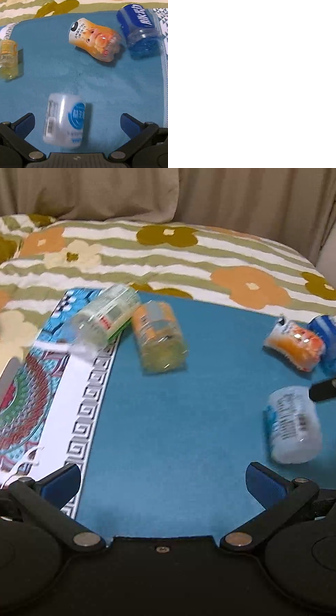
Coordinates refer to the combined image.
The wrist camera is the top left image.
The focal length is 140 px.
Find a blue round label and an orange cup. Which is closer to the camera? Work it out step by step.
Blue round label: at (77, 116), depth ≈ 18.9 cm
Orange cup: at (95, 40), depth ≈ 21.5 cm
Compare the depths: 18.9 < 21.5
Closer: blue round label
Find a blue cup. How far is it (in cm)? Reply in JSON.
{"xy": [138, 28], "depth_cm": 19.5}
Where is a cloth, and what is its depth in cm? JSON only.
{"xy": [46, 78], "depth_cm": 28.2}
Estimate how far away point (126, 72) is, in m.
0.239
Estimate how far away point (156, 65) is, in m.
0.225
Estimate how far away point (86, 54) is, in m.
0.273
